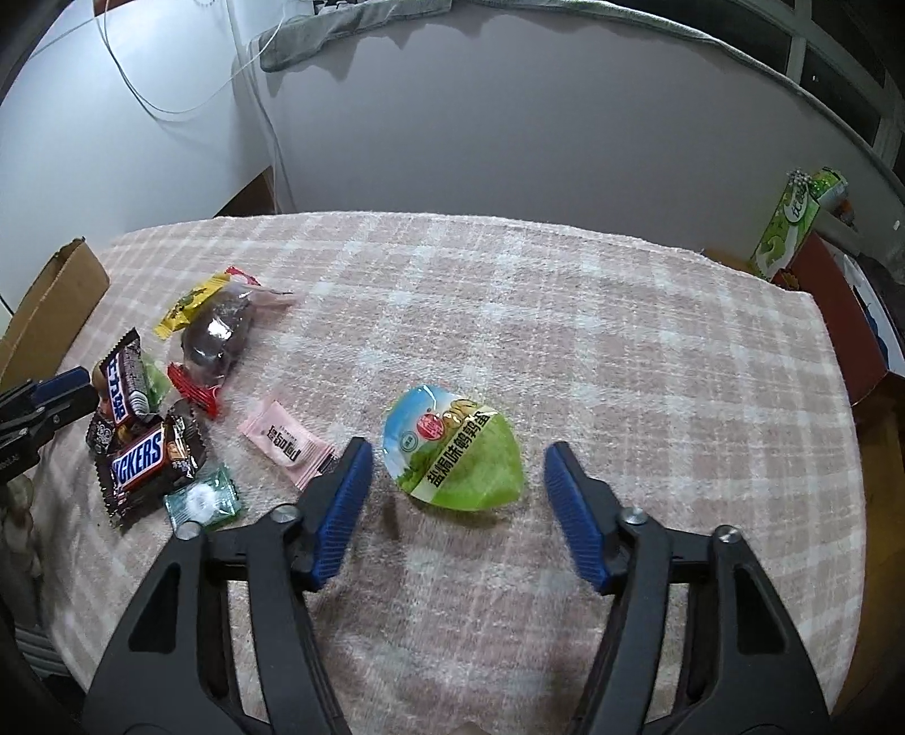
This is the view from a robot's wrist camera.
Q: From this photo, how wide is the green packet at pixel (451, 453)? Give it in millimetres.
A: 50 mm.
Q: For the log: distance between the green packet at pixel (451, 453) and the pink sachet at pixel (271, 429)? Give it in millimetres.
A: 79 mm.
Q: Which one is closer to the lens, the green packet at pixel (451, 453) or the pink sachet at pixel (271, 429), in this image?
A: The green packet.
